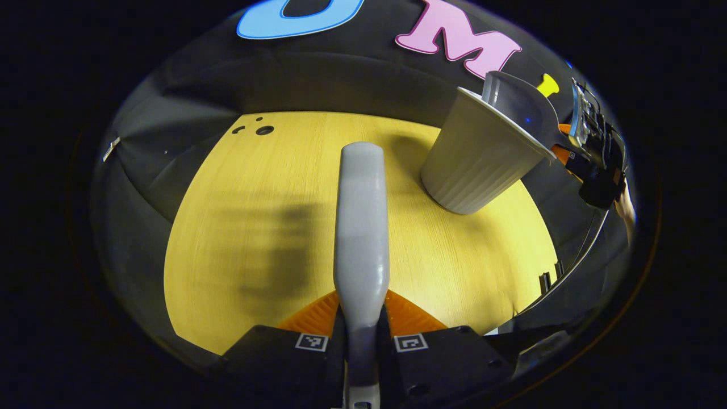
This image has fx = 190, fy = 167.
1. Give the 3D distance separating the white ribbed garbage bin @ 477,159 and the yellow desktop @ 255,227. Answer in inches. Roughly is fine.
16 inches
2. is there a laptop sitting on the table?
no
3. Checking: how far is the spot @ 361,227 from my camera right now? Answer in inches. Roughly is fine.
4 inches
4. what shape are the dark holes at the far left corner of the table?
the holes are round.
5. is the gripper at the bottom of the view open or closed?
closed on a grey object
